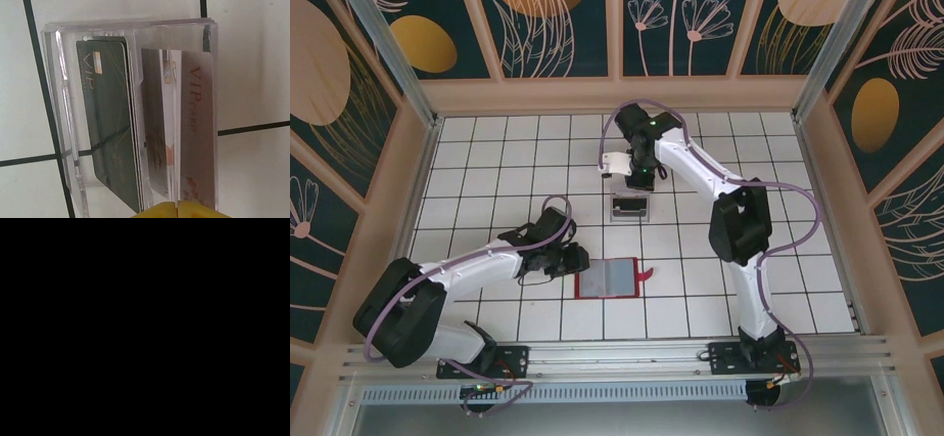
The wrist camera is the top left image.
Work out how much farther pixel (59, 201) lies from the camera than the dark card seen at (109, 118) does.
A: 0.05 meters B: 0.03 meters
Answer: A
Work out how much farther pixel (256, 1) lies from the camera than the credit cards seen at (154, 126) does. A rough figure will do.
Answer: 0.03 meters
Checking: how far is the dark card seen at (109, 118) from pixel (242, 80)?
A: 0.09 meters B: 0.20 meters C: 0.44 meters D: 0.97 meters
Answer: A
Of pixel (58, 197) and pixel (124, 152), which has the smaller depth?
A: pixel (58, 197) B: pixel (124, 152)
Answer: B
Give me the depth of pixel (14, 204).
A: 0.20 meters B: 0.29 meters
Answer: A
